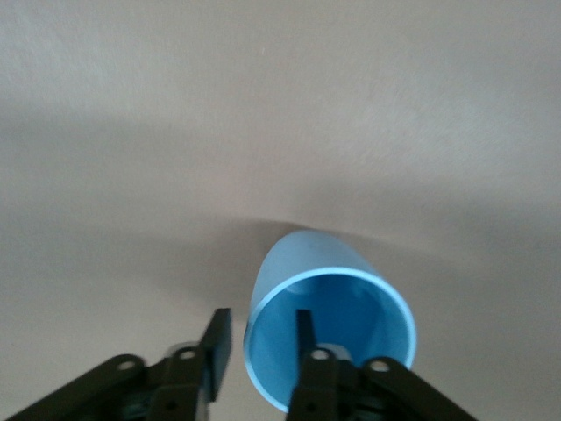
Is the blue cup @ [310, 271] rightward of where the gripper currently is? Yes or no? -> yes
